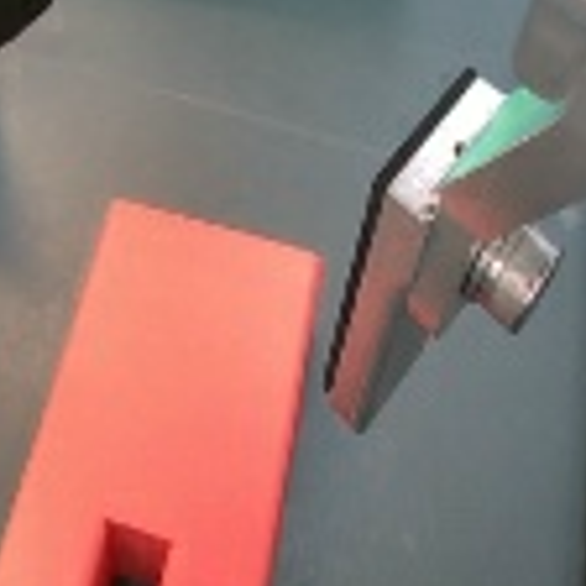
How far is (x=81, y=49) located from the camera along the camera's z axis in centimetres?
30.3

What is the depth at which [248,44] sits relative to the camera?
314 mm

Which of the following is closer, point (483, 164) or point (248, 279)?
point (483, 164)

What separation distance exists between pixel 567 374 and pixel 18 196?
0.18m

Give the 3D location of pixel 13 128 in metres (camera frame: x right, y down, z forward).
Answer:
(-0.099, -0.045, 0.281)

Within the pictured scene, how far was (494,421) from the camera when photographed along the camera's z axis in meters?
0.25

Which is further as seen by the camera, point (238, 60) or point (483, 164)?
point (238, 60)

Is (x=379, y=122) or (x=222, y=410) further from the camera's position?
(x=379, y=122)

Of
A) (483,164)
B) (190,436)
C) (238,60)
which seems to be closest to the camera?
(483,164)

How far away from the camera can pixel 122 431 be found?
204mm

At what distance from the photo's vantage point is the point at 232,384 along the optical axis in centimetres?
21.4

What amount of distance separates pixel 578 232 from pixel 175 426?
150 millimetres

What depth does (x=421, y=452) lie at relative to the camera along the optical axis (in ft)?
0.79

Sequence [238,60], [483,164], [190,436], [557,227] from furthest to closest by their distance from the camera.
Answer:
[238,60] > [557,227] > [190,436] > [483,164]

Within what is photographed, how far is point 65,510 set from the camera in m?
0.19

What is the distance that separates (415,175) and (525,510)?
14.0 cm

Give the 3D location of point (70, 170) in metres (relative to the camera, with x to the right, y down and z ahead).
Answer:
(-0.076, -0.032, 0.275)

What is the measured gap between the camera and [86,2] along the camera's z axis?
31.7 centimetres

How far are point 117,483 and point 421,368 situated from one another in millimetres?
99

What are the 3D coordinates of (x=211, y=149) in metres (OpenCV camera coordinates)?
(-0.029, -0.038, 0.287)

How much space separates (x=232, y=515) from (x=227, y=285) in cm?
5.3

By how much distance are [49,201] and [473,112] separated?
0.598 ft

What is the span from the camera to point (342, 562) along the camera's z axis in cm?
22.2
